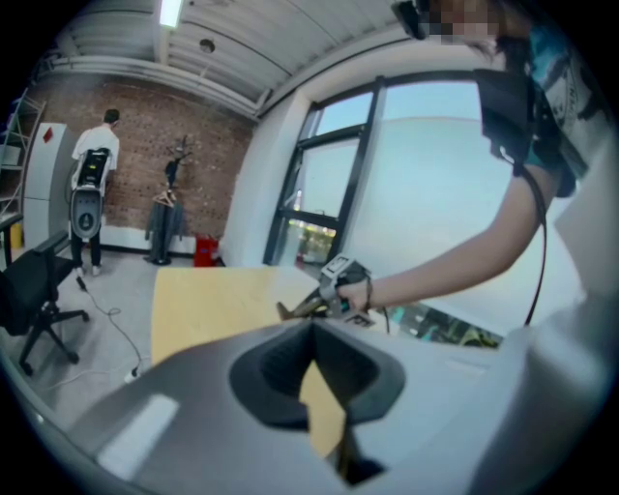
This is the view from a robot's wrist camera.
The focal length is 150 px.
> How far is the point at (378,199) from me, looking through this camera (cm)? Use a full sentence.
The distance from the camera to the point at (378,199) is 98.7 centimetres.
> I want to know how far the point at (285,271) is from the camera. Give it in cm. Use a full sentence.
From the viewpoint of this photo, the point at (285,271) is 75.3 centimetres away.
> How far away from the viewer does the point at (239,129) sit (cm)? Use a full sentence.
The z-distance from the camera to the point at (239,129) is 201.4 centimetres.
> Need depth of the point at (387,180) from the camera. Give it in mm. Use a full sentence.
In this image, the depth of the point at (387,180) is roughly 946 millimetres.
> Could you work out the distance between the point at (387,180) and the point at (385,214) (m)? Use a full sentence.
The direct distance between the point at (387,180) and the point at (385,214) works out to 0.262 metres.
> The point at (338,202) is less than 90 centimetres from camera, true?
no
